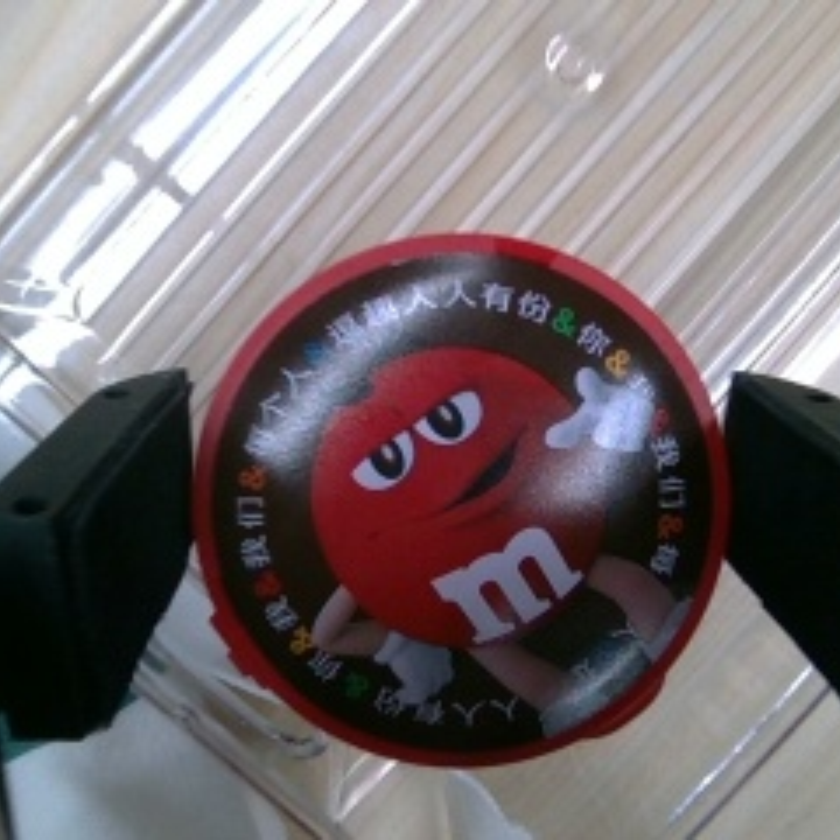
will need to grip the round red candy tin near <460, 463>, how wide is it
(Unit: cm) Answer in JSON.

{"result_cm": 5.9}

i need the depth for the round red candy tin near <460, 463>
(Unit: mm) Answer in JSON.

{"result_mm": 84}

